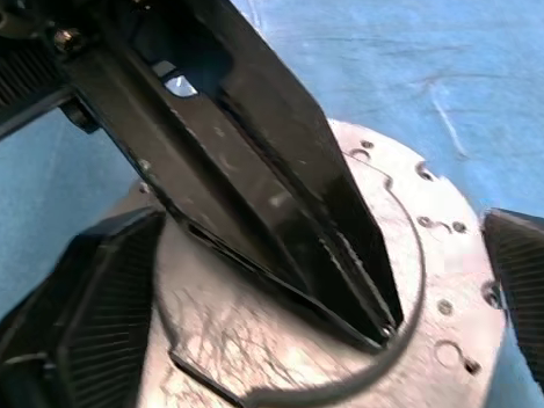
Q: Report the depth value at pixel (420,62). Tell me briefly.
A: The estimated depth of pixel (420,62) from the camera is 19.4 centimetres.
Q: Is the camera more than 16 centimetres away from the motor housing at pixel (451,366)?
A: no
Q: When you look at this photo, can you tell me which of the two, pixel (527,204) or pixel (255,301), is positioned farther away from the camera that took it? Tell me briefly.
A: Of the pair pixel (527,204) and pixel (255,301), the one farther out is pixel (527,204).
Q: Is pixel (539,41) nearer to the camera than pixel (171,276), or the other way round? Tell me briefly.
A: Of pixel (171,276) and pixel (539,41), nearest the camera position is pixel (171,276).
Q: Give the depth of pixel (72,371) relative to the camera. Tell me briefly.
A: The distance from the camera to pixel (72,371) is 6.2 centimetres.
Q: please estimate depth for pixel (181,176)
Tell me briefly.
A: The camera is separated from pixel (181,176) by 7.3 centimetres.
